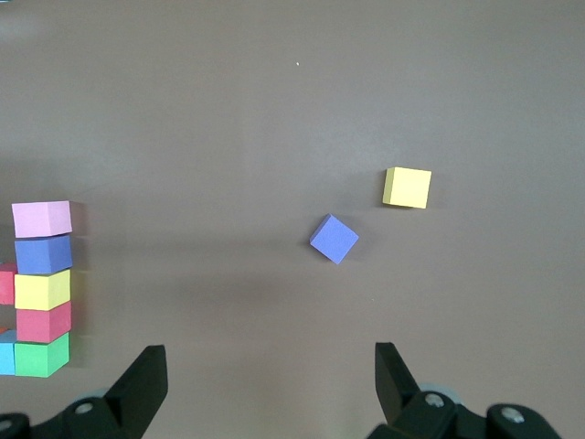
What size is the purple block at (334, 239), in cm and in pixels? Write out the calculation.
Actual span ≈ 6.7 cm
Edges: (317, 226), (349, 251)
Apparent span = √((349 − 317)² + (251 − 226)²) = 41 px
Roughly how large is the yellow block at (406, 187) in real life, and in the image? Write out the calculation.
Actual span ≈ 7.3 cm
Edges: (384, 185), (428, 190)
Apparent span = √((428 − 384)² + (190 − 185)²) = 44 px
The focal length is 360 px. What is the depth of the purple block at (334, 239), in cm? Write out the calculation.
Depth = focal length × actual span / apparent span = 360 × 6.7 / 41 = 58.8 cm
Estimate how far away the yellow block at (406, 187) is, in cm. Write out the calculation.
Depth = focal length × actual span / apparent span = 360 × 7.3 / 44 = 59.7 cm
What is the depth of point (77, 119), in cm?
64.9
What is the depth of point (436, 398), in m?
0.103
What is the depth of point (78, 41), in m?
0.634
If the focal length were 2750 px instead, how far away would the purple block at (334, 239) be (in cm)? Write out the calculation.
Depth = focal length × actual span / apparent span = 2750 × 6.7 / 41 = 449.4 cm
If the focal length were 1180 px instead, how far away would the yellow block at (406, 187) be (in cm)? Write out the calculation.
Depth = focal length × actual span / apparent span = 1180 × 7.3 / 44 = 195.8 cm
